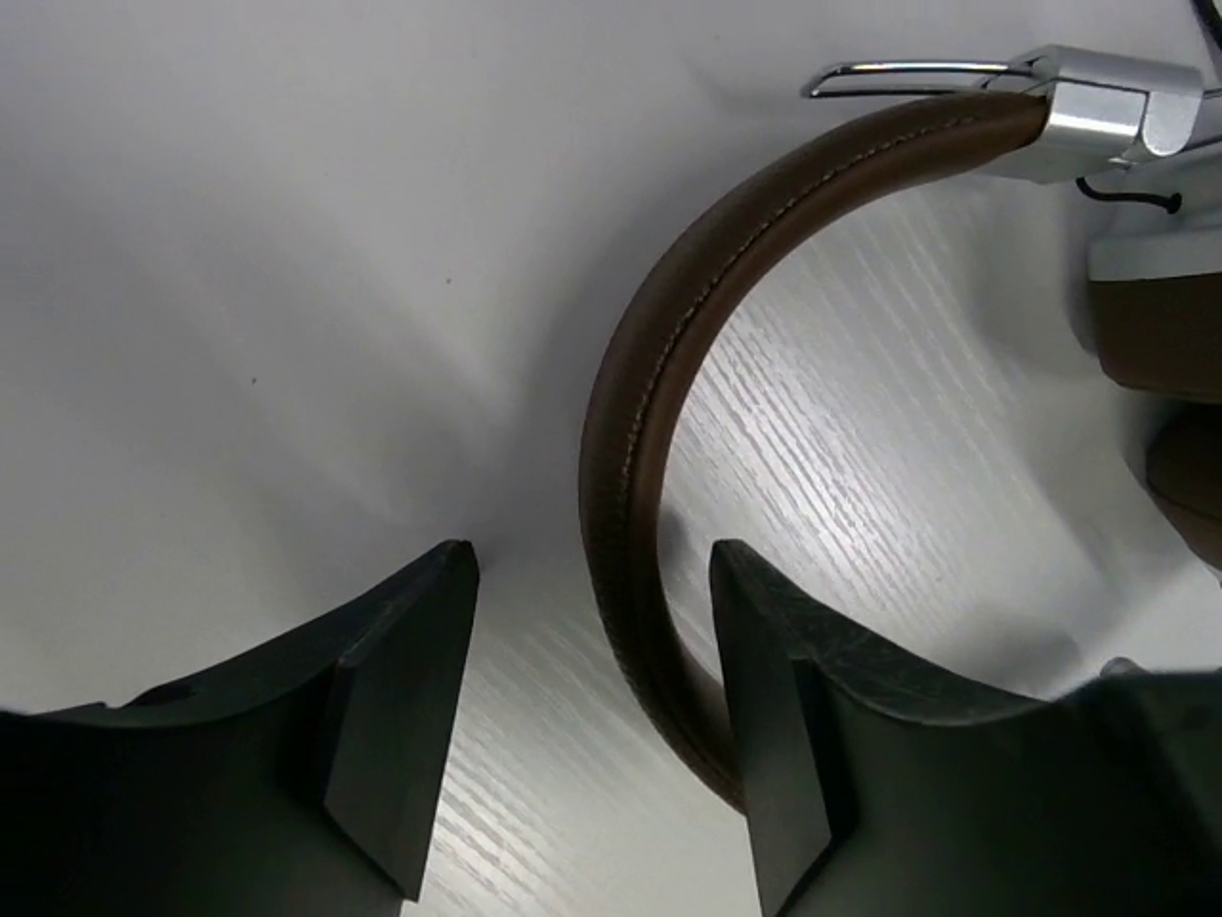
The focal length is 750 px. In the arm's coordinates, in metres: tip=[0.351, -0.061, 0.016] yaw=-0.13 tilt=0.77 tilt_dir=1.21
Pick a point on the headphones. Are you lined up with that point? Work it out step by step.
Headphones: at (1058, 113)
Spot straight below the gripper: (587, 550)
Gap right in the image ≈ 0.070 m
Gap up in the image ≈ 0.076 m
Image right, in the arm's axes = (cos(yaw), sin(yaw)) = (cos(-0.13), sin(-0.13)) = (0.992, -0.130)
Image up, in the arm's axes = (-sin(yaw), cos(yaw)) = (0.130, 0.992)
Move = gap right × image right + gap up × image up = 0.070 × (0.992, -0.130) + 0.076 × (0.130, 0.992) = (0.079, 0.066) m
Target = tip + move = (0.351, -0.061) + (0.079, 0.066) = (0.430, 0.005) m
Distance to move = √(0.079² + 0.066²) = 0.103 m
Lined up (within 0.02 m)? 0.103 ≥ 0.02, so no
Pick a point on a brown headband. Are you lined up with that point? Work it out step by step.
Brown headband: at (902, 148)
Spot straight below the gripper: (587, 550)
Gap right in the image ≈ 0.044 m
Gap up in the image ≈ 0.070 m
Image right, in the arm's axes = (cos(yaw), sin(yaw)) = (cos(-0.13), sin(-0.13)) = (0.992, -0.130)
Image up, in the arm's axes = (-sin(yaw), cos(yaw)) = (0.130, 0.992)
Move = gap right × image right + gap up × image up = 0.044 × (0.992, -0.130) + 0.070 × (0.130, 0.992) = (0.053, 0.064) m
Target = tip + move = (0.351, -0.061) + (0.053, 0.064) = (0.404, 0.003) m
Distance to move = √(0.053² + 0.064²) = 0.083 m
Lined up (within 0.02 m)? 0.083 ≥ 0.02, so no
